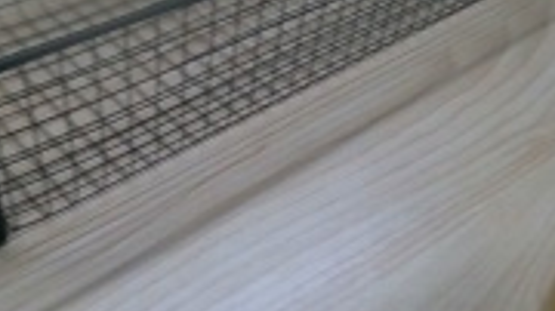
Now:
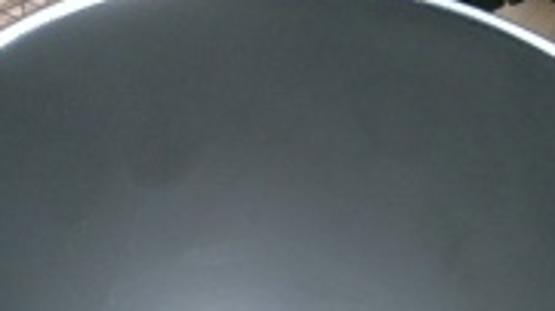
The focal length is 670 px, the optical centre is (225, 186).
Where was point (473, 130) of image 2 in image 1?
out of view
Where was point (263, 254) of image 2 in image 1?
out of view
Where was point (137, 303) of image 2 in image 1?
out of view
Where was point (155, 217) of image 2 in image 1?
out of view
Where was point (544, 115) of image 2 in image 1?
out of view
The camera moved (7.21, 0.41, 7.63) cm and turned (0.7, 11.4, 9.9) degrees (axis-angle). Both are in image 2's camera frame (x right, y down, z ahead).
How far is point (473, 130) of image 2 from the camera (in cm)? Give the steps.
Match in image 1: out of view, so can't triangulate
Estimated depth ≈ 8.8 cm
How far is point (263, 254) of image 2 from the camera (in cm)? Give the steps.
Match in image 1: out of view, so can't triangulate
Estimated depth ≈ 11.3 cm
